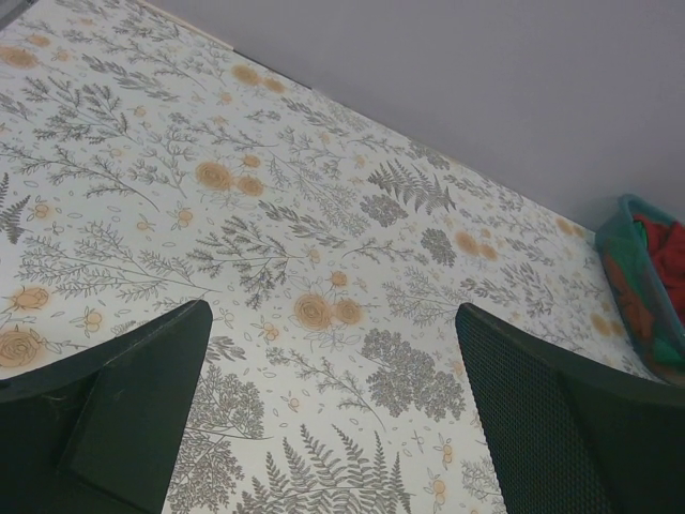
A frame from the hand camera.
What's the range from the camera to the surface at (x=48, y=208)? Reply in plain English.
The surface at (x=48, y=208) has a depth from the camera of 35.1 centimeters.
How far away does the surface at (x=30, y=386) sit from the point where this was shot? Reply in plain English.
Relative to the camera, the surface at (x=30, y=386) sits at a depth of 7.4 centimeters.
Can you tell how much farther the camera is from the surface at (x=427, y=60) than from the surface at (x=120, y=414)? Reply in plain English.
Compared with the surface at (x=120, y=414), the surface at (x=427, y=60) is farther from the lens by 52.3 centimeters.
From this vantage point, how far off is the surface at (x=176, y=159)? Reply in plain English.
From where the picture was taken, the surface at (x=176, y=159) is about 44.0 centimeters away.
